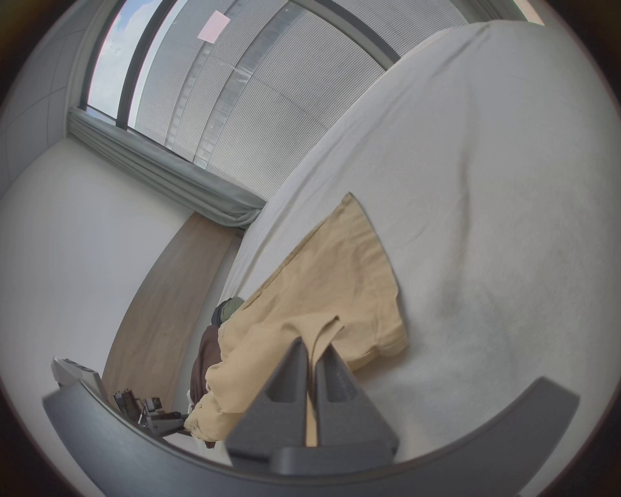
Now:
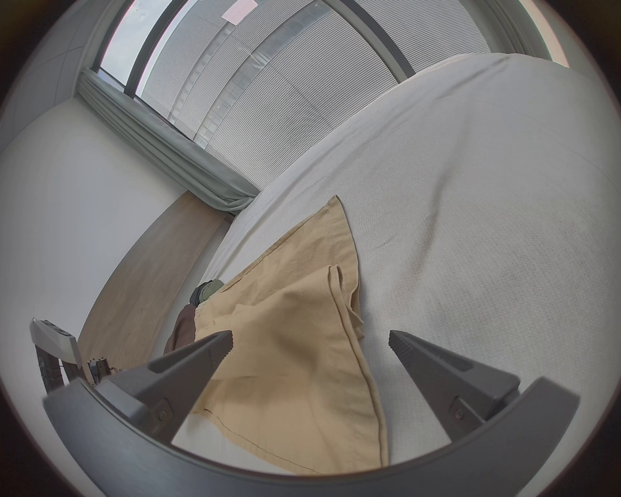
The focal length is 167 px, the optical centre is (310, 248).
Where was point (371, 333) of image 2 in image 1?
[418, 340]
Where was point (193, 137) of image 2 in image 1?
[192, 159]
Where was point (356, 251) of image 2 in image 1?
[384, 249]
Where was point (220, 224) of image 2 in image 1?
[232, 240]
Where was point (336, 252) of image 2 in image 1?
[361, 254]
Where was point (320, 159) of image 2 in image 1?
[322, 159]
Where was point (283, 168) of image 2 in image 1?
[285, 175]
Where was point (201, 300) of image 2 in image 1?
[223, 320]
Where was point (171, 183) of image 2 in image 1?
[178, 207]
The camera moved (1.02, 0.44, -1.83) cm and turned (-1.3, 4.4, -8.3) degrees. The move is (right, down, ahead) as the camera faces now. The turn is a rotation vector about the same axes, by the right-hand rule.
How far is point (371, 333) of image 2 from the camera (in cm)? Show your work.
In image 1: (418, 340)
Lens distortion: too large to triangulate
Depth ≈ 11.9 cm
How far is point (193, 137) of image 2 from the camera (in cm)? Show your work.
In image 1: (192, 159)
Lens distortion: too large to triangulate
Depth ≈ 96.8 cm
